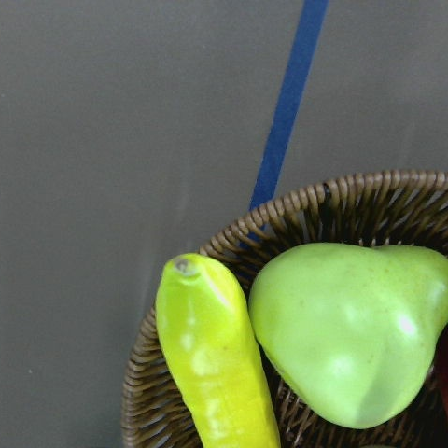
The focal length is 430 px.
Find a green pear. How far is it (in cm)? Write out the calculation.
Pixel: (349, 319)
Opposite edges: (253, 331), (437, 339)
Apparent span = √((437 − 253)² + (339 − 331)²) = 184 px
Real span ≈ 6.6 cm
Depth = focal length × real span / apparent span = 430 × 6.6 / 184 = 15.4 cm
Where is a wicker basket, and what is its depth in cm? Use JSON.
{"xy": [441, 212], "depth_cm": 17.3}
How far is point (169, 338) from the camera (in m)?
0.150
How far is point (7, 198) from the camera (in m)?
0.217
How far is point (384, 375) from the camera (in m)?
0.146
